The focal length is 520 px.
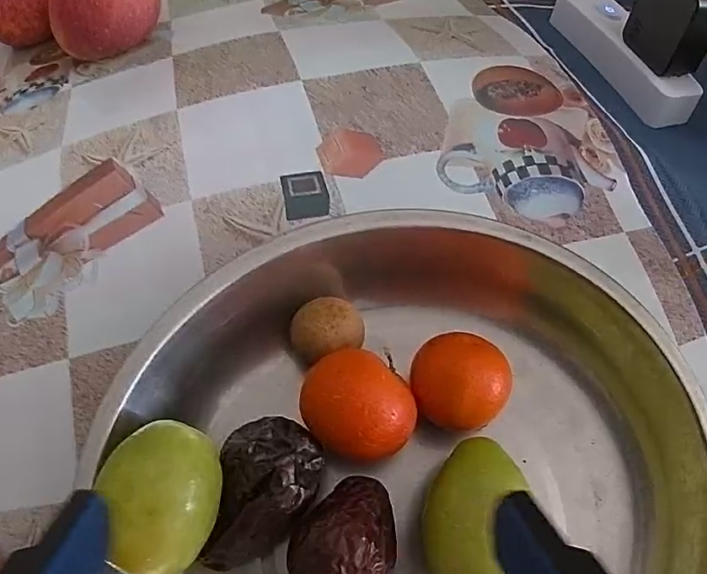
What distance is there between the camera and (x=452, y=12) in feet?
1.04

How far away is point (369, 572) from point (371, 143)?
189 millimetres

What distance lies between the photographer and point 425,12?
0.32 meters

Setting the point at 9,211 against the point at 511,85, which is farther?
the point at 511,85

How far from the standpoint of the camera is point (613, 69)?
0.947 ft

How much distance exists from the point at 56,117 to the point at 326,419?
0.24m

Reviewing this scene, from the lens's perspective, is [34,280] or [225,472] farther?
[34,280]

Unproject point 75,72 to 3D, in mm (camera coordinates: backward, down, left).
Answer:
(-286, -149, 177)

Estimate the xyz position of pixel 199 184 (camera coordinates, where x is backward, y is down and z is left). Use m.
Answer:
(-0.233, -0.050, 0.071)

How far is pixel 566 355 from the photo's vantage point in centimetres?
19.6

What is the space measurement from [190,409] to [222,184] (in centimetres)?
10.8

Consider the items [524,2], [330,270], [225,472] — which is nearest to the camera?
[225,472]

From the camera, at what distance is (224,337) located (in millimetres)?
184

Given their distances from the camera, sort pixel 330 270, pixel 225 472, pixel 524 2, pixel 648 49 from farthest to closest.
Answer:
1. pixel 524 2
2. pixel 648 49
3. pixel 330 270
4. pixel 225 472

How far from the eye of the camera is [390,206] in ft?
0.76

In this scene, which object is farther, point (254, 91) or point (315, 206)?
point (254, 91)

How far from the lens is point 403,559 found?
0.17m

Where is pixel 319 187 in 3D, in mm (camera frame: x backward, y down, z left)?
(-235, -46, 15)

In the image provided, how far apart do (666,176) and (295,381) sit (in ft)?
0.74

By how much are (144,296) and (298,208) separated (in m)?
0.08

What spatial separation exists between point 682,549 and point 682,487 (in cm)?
2.4

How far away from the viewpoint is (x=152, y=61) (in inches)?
11.12

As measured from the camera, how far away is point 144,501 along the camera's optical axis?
0.13 meters
